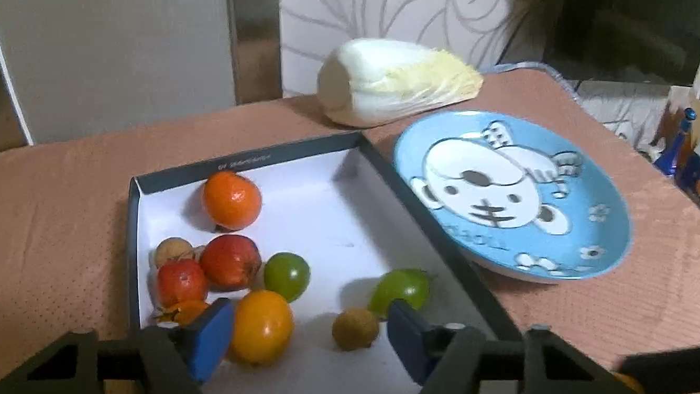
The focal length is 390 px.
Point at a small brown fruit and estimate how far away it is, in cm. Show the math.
Pixel: (354, 328)
Endpoints: (355, 307), (355, 350)
Size in pixels = 350 - 307 = 43 px
Real size ~ 2.2 cm
Depth = focal length * real size / size in pixels = 390 * 2.2 / 43 = 20.0 cm
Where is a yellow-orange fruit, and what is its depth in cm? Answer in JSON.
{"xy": [259, 326], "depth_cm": 18.2}
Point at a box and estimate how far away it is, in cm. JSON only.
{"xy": [339, 212], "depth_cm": 28.4}
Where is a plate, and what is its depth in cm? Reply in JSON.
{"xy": [512, 196], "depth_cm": 29.9}
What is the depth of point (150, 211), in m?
0.265
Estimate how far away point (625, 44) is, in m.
0.576
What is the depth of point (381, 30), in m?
0.525
